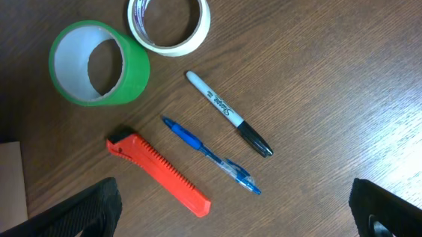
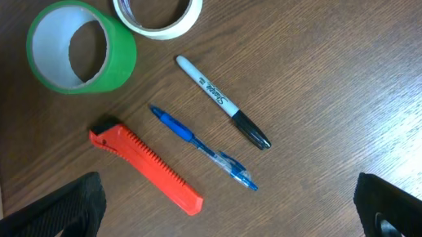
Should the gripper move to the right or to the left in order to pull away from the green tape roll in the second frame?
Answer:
Right
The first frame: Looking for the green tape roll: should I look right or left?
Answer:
Left
